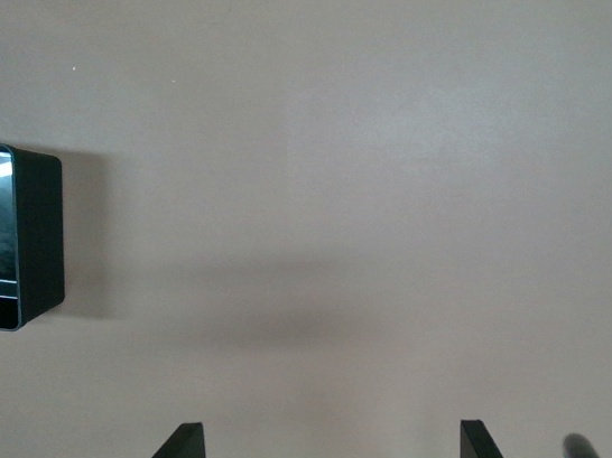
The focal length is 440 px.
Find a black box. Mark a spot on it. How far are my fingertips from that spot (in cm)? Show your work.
Where the fingertips would meet: pixel (332, 428), depth ≈ 16.4 cm
Black box: pixel (30, 176), depth ≈ 55.4 cm
Ahead = object depth - fingertip depth = 55.4 - 16.4 = 39.0 cm
Right of the fingertips ≈ -41.6 cm
Down from the fingertips ≈ -18.1 cm
Straight-line distance = √(ahead² + right² + down²) = √(39.0² + (-41.6)² + (-18.1)²) = 59.8 cm
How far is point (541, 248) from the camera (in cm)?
64.9
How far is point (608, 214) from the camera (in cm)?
64.0
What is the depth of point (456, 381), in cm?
69.1
